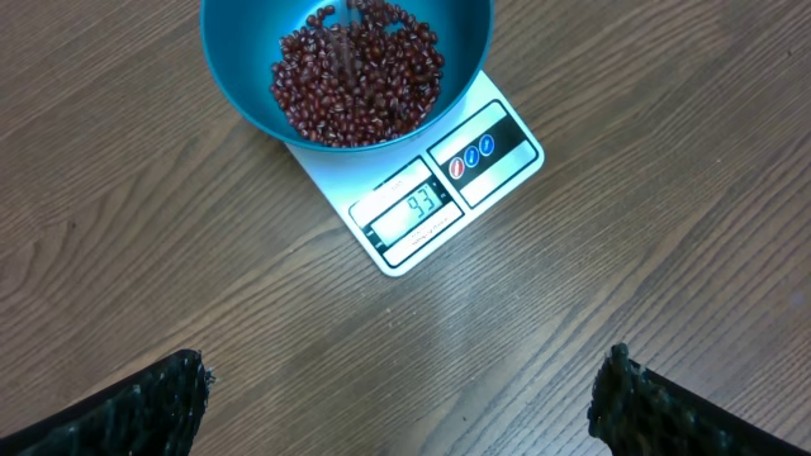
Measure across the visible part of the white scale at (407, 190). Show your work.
True span ≈ 15.1 cm
Edge pixels: (339, 214), (501, 93)
Apparent span = √((501 − 339)² + (214 − 93)²) = 202 px
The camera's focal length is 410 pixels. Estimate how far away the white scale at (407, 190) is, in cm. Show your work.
Depth = focal length × true span / apparent span = 410 × 15.1 / 202 = 30.6 cm
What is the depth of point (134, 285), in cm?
31.4
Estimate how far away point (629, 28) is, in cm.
34.0
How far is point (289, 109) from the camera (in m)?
0.28
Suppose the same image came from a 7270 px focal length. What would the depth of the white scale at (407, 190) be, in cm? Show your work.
Depth = focal length × true span / apparent span = 7270 × 15.1 / 202 = 543.5 cm
